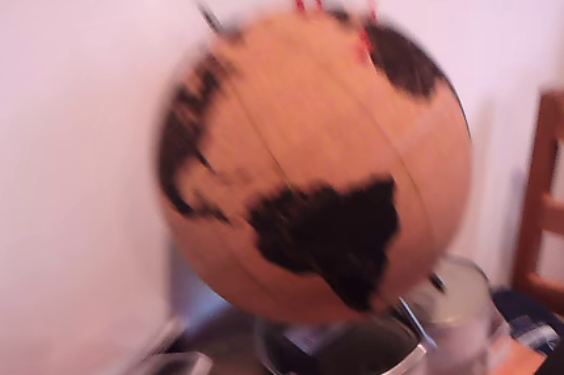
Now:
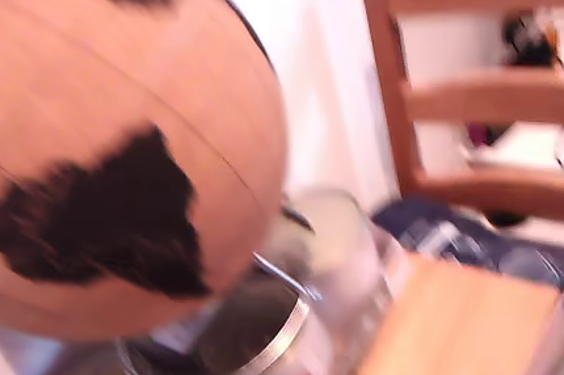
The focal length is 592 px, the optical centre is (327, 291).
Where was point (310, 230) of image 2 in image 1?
[442, 292]
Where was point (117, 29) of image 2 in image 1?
[392, 107]
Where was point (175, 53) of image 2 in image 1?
[422, 132]
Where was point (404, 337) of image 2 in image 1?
out of view
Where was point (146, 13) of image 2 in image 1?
[412, 100]
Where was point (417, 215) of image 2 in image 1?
[524, 312]
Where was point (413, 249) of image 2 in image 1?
[514, 338]
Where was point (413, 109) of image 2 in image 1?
[547, 219]
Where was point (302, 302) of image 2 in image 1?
[422, 346]
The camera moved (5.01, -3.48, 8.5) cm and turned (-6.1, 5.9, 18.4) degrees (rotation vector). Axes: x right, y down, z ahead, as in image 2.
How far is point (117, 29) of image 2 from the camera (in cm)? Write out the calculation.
Match in image 1: (392, 107)
Lens distortion: small
Corrected for the turn = (392, 107) rotated by (6.1, -5.9, -18.4) degrees = (259, 35)
Parallax in x = 259 - 117 = 142 px
Pixels from centre = 259 - 327 = -68 px
Depth = (focal length · move right - pixels from centre · move ahead) / parallax = (592 · 5.01 - (-68) · 8.5) / 142 = (2965.92 - (-578)) / 142 = 3543.92 / 142 = 25.0 cm
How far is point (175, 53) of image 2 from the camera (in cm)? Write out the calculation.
Match in image 1: (422, 132)
Lens distortion: small
Corrected for the turn = (422, 132) rotated by (6.1, -5.9, -18.4) degrees = (297, 51)
Parallax in x = 297 - 175 = 122 px
Pixels from centre = 297 - 327 = -30 px
Depth = (focal length · move right - pixels from centre · move ahead) / parallax = (592 · 5.01 - (-30) · 8.5) / 122 = (2965.92 - (-255)) / 122 = 3220.92 / 122 = 26.4 cm
